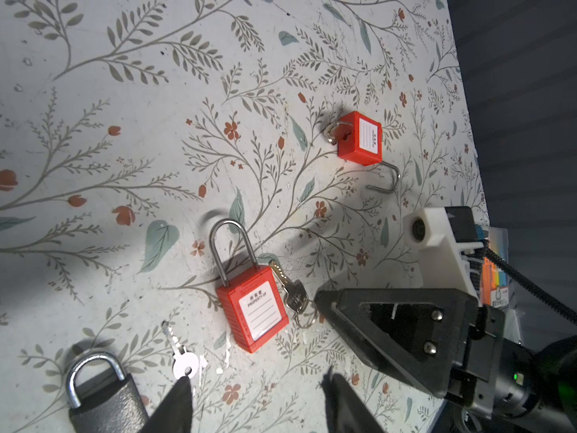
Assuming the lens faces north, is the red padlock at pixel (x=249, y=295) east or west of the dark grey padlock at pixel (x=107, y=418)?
east

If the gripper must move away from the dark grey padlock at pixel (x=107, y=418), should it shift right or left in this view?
right

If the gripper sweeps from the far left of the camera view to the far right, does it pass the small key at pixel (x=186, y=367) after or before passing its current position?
before

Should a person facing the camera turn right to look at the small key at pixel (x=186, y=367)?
yes

